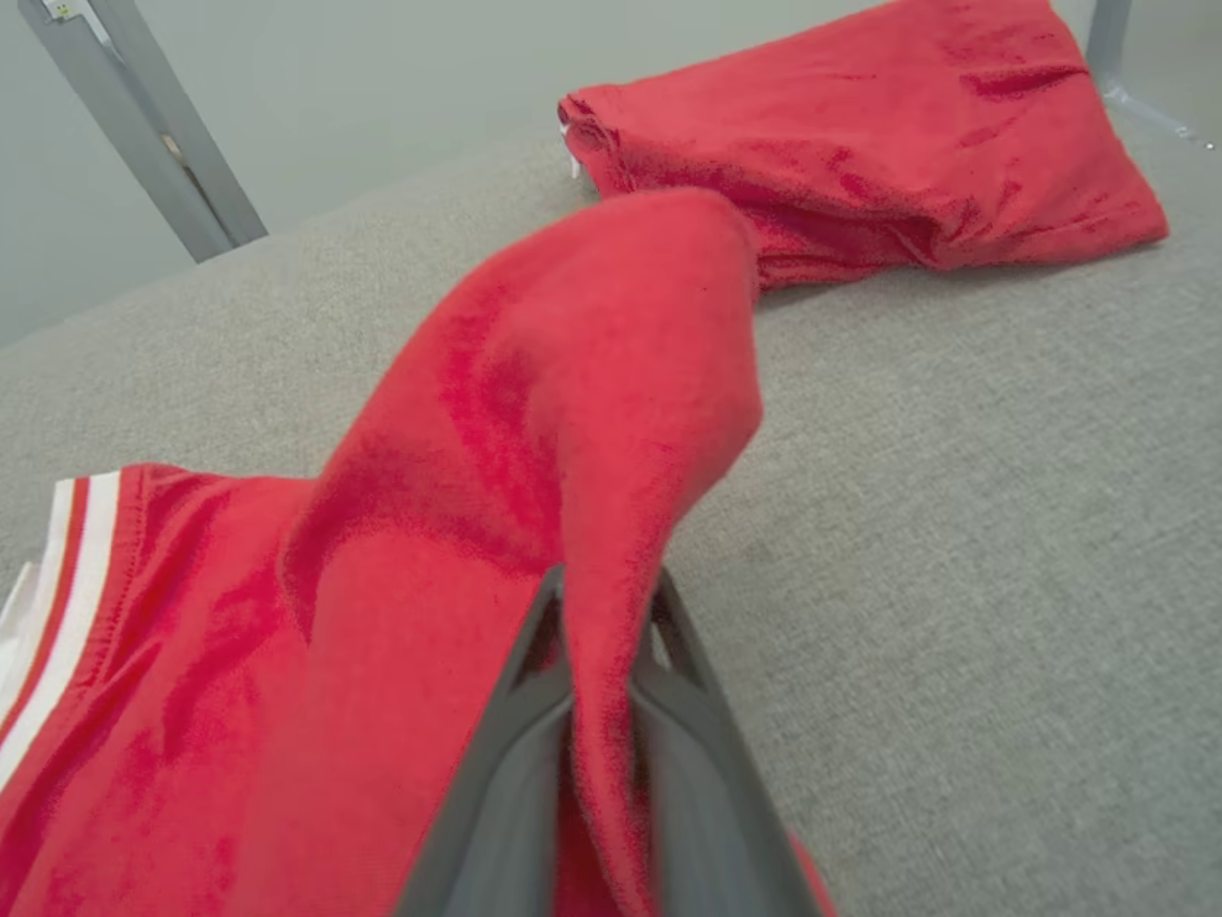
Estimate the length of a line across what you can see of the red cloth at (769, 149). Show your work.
Actual size ≈ 16.5 cm
Edge pixels: (583, 165), (1106, 121)
Size in the image = √((1106 − 583)² + (165 − 121)²) = 525 px
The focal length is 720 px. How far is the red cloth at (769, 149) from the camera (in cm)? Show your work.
Distance = focal length × actual size ÷ size in the image = 720 × 16.5 ÷ 525 = 22.6 cm
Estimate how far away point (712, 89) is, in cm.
24.5
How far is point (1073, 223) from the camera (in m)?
0.22
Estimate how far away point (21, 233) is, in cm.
63.1
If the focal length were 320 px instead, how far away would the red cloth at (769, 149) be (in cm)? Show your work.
Distance = focal length × actual size ÷ size in the image = 320 × 16.5 ÷ 525 = 10.1 cm
